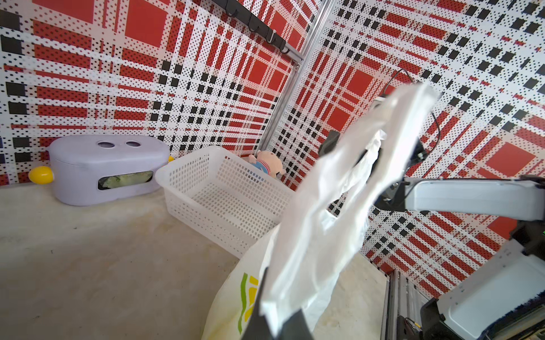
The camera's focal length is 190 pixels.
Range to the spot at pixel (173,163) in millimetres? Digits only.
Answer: 451
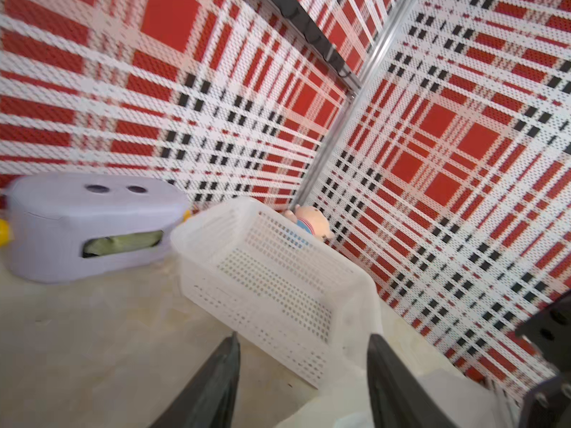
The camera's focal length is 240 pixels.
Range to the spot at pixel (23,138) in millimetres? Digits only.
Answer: 332
